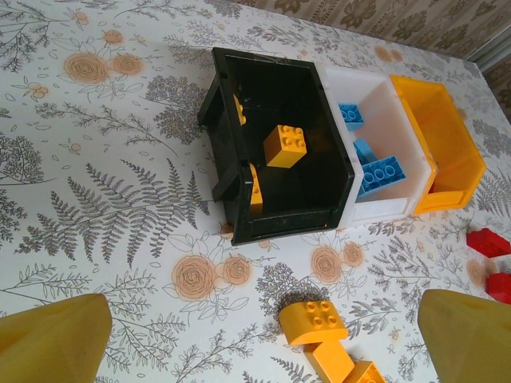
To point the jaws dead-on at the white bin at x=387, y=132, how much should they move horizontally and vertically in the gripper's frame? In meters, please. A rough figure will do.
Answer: 0.16 m to the right / 0.03 m down.
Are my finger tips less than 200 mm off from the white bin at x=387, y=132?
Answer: No.
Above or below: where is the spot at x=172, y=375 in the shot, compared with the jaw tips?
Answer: Below.
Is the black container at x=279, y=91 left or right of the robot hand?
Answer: Right.
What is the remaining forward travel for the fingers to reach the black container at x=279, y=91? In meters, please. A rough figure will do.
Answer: About 0.31 m.
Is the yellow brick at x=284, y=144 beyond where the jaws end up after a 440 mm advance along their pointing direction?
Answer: No.
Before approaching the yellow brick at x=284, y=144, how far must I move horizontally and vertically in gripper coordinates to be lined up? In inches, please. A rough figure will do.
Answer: 1 in to the right / 1 in down.
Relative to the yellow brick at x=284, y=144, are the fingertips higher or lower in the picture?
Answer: Lower.
